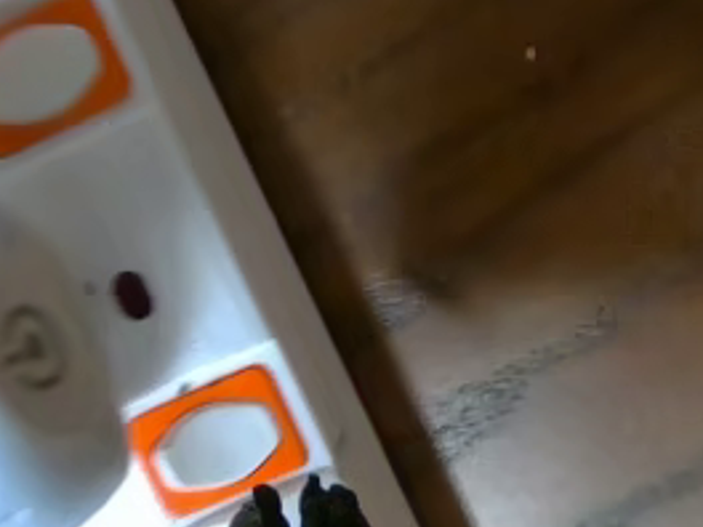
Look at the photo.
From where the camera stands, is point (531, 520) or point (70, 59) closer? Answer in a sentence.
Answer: Pretty sure it's point (70, 59).
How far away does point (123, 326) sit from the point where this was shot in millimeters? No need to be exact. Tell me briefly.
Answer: Estimated at 113 mm.
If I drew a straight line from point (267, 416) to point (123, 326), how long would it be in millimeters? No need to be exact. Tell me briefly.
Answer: Roughly 23 mm in a straight line.
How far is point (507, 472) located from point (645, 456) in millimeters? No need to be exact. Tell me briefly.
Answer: Somewhere around 19 mm.
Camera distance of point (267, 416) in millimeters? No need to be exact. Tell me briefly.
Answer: Roughly 116 mm from the viewpoint.
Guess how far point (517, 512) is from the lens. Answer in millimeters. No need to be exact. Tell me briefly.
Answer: 132 mm or so.
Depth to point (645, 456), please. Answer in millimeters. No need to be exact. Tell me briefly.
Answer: Maybe 124 mm.
